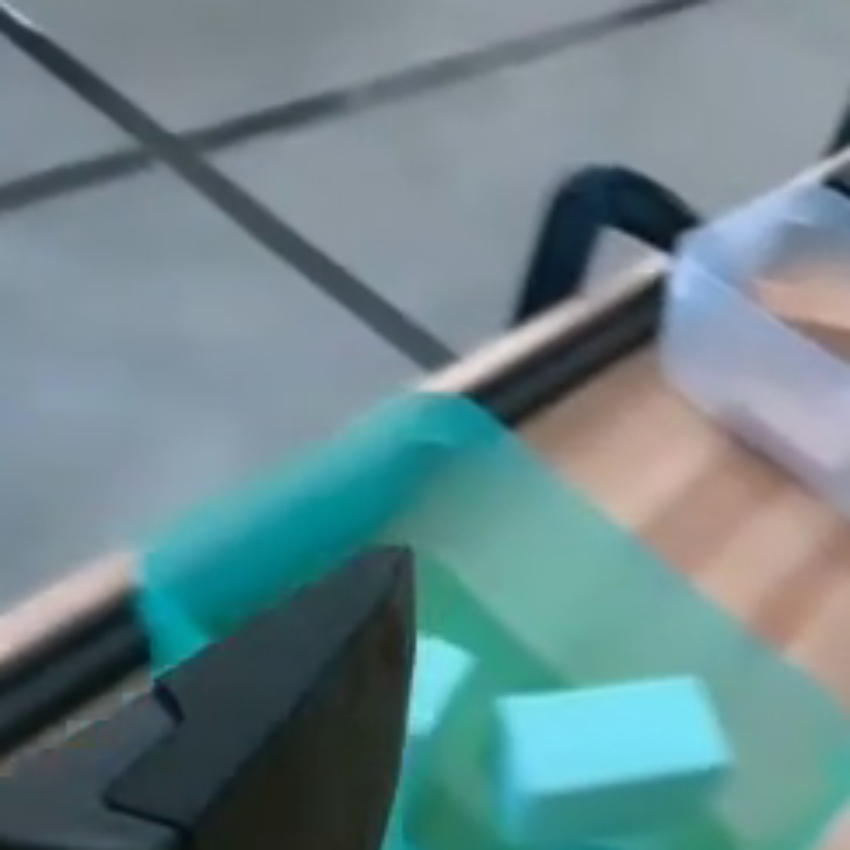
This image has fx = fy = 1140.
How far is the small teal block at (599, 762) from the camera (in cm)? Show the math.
Physical size ≈ 6.2 cm
Edge pixels: (502, 774), (728, 748)
Size in pixels = √((728 − 502)² + (774 − 748)²) = 227 px
Depth = focal length × physical size / size in pixels = 1140 × 6.2 / 227 = 31.1 cm
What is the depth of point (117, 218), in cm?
182.9
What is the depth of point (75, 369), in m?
1.563
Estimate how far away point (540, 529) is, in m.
0.380
